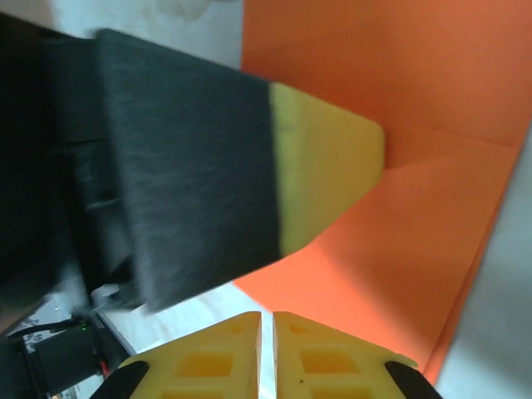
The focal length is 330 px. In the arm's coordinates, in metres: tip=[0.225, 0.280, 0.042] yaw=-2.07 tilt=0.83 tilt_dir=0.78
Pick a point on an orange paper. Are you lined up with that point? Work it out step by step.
Orange paper: at (438, 71)
Where the gripper would land, going straight down: (335, 287)
Gap right in the picture ≈ 0.028 m
Gap up in the picture ≈ 0.069 m
Picture right, in the arm's axes = (cos(yaw), sin(yaw)) = (cos(-2.07), sin(-2.07)) = (-0.479, -0.878)
Picture up, in the arm's axes = (-sin(yaw), cos(yaw)) = (0.878, -0.479)
Move = gap right × picture right + gap up × picture up = 0.028 × (-0.479, -0.878) + 0.069 × (0.878, -0.479) = (0.047, -0.058) m
Goal = tip + move = (0.225, 0.280) + (0.047, -0.058) = (0.272, 0.222) m
Length of the move = √(0.047² + (-0.058)²) = 0.075 m
Lined up (within 0.02 m)? 0.075 ≥ 0.02, so no
